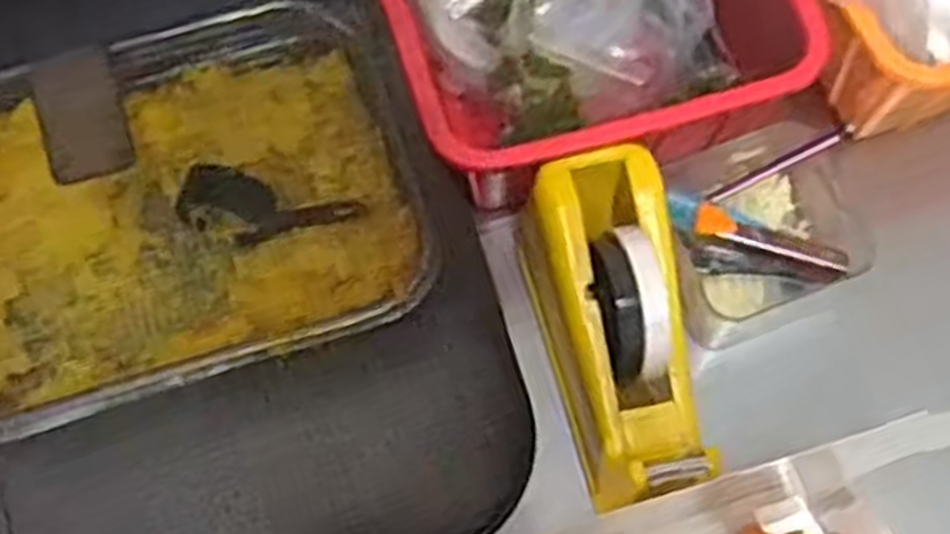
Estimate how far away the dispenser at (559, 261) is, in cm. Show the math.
Edges: (574, 156), (649, 499)
Physical size ≈ 18.9 cm
Size in the image = √((649 − 574)² + (499 − 156)²) = 351 px
Focal length ≈ 1020 px
Distance from the camera = focal length × physical size ÷ size in the image = 1020 × 18.9 ÷ 351 = 54.9 cm
